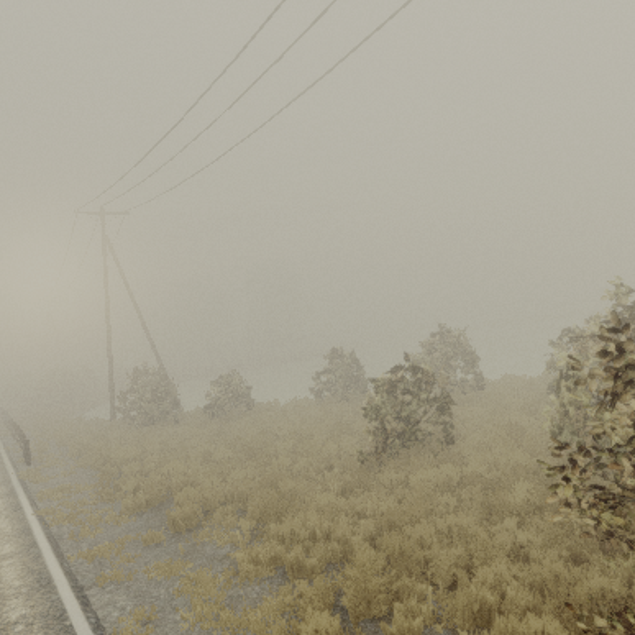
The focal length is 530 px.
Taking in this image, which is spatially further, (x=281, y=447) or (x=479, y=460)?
(x=281, y=447)

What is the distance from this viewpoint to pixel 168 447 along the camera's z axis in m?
18.6

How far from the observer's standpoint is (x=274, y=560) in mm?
8483

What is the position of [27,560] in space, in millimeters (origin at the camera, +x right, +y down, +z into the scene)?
(-5284, 4413, 9941)

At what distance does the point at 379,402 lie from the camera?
12767 mm

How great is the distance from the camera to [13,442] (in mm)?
28392

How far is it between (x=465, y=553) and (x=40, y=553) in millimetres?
7834

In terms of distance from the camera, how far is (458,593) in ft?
20.4

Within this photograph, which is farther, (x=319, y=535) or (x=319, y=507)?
(x=319, y=507)

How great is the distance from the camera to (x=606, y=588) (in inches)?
245

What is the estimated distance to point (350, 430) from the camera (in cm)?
1661

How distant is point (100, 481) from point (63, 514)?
163 centimetres

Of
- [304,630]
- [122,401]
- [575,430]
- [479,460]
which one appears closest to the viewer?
[304,630]

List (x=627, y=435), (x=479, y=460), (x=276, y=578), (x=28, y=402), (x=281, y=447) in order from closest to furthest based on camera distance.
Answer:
(x=627, y=435), (x=276, y=578), (x=479, y=460), (x=281, y=447), (x=28, y=402)

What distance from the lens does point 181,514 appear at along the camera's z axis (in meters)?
10.8

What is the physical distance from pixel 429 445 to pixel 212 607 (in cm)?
764

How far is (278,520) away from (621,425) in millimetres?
6171

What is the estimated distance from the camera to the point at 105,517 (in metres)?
12.3

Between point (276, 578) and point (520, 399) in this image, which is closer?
point (276, 578)

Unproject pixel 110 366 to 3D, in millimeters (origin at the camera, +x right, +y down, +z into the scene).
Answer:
(-11429, 2738, 29336)

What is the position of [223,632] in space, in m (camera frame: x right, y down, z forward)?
(-1.13, 3.80, 6.68)
